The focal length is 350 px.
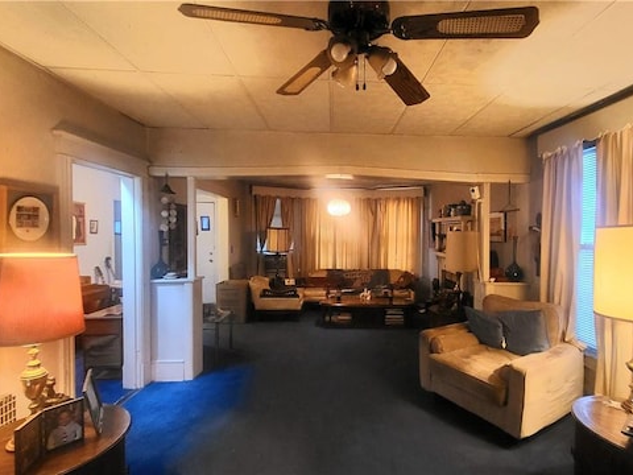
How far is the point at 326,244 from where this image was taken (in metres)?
7.45

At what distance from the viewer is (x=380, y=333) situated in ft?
16.3

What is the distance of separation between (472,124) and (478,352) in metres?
2.04

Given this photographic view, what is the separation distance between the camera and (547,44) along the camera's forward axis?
1.70 metres

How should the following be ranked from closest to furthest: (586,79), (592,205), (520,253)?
(586,79) < (592,205) < (520,253)

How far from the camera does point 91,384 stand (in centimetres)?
172

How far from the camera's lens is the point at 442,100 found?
99.8 inches

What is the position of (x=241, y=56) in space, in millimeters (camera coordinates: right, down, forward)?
(-409, -1029, 2013)

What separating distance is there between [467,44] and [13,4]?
82.9 inches

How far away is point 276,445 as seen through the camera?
2.41m

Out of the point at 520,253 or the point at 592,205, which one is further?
the point at 520,253

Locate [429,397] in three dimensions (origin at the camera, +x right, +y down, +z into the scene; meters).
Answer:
(1.00, 1.41, 2.94)

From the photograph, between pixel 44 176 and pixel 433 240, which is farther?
pixel 433 240

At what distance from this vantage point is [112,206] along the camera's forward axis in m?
5.65

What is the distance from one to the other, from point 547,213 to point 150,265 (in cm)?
377

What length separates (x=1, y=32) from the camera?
187 cm

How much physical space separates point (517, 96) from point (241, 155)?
2472 millimetres

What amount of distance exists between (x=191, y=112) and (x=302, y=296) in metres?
3.95

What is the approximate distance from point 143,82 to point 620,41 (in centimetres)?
284

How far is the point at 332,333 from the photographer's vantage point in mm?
5073

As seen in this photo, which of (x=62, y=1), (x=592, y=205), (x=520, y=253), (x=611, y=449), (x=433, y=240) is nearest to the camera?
(x=611, y=449)

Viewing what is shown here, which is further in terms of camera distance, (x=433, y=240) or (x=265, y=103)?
(x=433, y=240)

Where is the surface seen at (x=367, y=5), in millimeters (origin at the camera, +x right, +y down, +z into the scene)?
(212, -937, 1383)
